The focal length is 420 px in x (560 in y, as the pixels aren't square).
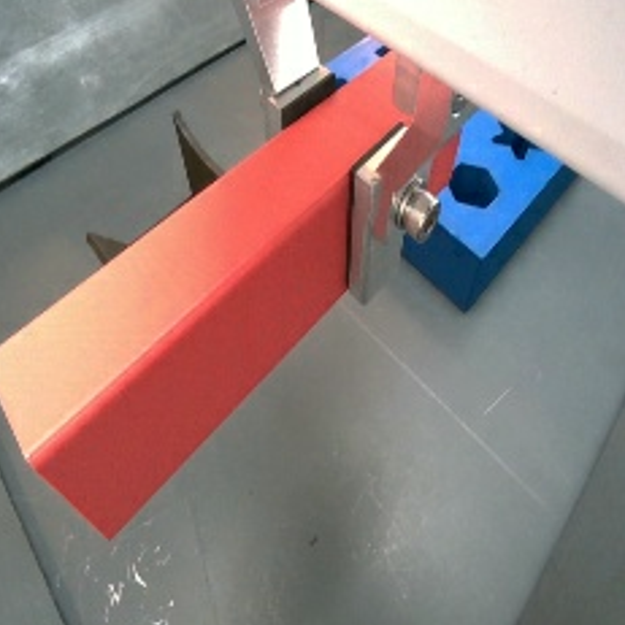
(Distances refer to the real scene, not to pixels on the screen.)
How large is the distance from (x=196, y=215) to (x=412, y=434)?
230mm

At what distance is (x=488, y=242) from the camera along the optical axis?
316 millimetres

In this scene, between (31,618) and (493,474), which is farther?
(493,474)

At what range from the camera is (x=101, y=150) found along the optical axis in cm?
46.4

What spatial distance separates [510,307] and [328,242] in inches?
10.96

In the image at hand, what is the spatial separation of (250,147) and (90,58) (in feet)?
0.645

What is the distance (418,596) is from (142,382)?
0.222 metres

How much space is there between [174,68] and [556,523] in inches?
20.44

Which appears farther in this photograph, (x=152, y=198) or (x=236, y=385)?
(x=152, y=198)

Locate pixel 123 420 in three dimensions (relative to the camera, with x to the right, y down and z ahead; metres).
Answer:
(-0.041, 0.018, 0.092)

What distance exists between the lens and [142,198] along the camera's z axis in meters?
0.423

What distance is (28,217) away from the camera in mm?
417

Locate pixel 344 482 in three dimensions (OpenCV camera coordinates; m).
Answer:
(0.022, 0.087, 0.285)

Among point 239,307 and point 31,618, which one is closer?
point 239,307

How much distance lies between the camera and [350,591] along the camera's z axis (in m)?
0.253

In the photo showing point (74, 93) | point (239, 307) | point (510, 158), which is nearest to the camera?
point (239, 307)

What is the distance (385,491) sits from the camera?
0.281 meters

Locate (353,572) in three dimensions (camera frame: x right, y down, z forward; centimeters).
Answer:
(2.5, 12.1, 25.8)

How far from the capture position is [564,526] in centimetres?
26.7

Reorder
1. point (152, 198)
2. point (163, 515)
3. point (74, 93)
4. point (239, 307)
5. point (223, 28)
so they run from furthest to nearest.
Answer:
point (223, 28) > point (74, 93) > point (152, 198) > point (163, 515) > point (239, 307)

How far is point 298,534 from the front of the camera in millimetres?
270

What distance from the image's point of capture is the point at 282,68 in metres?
0.128

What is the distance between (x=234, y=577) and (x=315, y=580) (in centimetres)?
5.0
